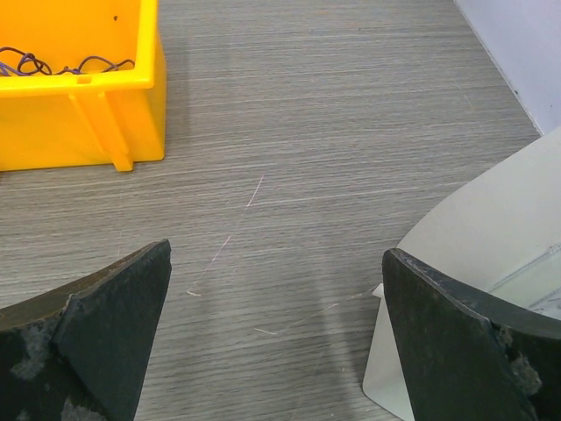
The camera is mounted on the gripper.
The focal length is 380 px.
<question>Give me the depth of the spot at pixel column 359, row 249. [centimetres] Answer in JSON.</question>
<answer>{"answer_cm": 24.4}</answer>
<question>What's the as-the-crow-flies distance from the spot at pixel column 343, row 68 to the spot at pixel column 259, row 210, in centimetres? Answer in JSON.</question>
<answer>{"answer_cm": 16.5}</answer>
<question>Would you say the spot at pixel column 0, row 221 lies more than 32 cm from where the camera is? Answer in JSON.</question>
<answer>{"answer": false}</answer>
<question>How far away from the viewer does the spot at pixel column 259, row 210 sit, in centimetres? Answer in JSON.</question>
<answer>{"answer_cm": 25.5}</answer>
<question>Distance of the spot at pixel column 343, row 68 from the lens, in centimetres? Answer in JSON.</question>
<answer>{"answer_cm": 33.5}</answer>
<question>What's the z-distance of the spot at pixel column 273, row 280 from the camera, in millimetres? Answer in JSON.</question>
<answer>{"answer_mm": 230}</answer>
